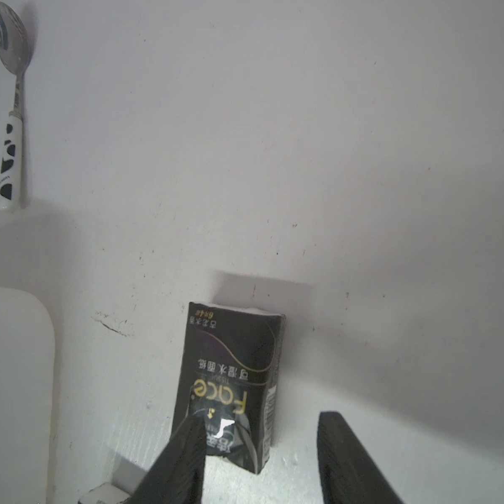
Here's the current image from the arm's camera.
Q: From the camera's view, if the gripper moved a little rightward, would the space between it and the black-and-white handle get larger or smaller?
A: larger
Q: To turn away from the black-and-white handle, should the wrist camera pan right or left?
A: right
